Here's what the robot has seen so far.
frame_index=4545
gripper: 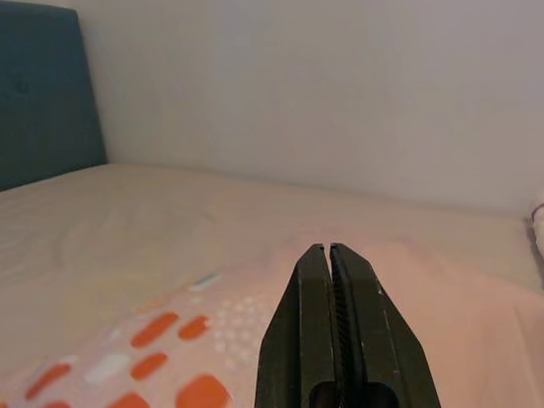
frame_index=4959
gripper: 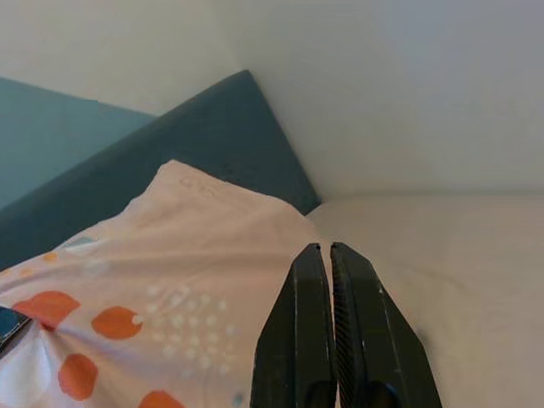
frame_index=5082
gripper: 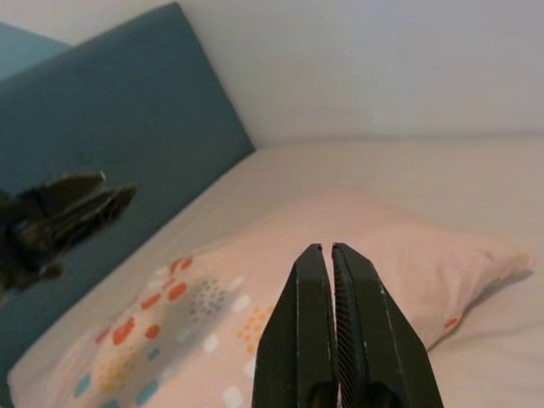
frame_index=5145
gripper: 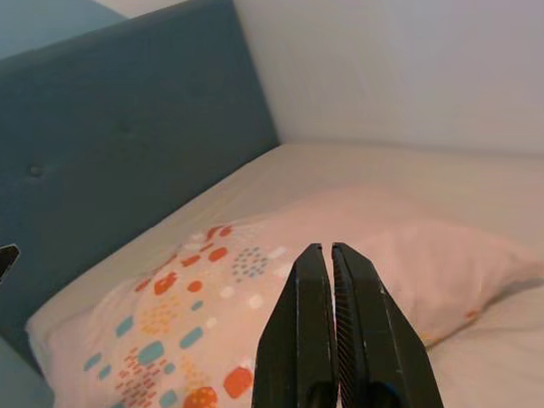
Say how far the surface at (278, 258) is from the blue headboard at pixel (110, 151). 58.5 centimetres
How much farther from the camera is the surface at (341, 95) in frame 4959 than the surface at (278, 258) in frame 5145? 41.7 centimetres
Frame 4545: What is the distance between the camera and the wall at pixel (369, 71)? 86.9 centimetres
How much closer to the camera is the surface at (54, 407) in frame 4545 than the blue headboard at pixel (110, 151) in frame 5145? 67.3 centimetres
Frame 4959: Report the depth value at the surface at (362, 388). 7.0 centimetres
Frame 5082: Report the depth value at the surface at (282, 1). 82.2 centimetres
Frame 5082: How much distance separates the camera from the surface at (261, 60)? 95.5 centimetres
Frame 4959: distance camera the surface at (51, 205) 85.2 centimetres
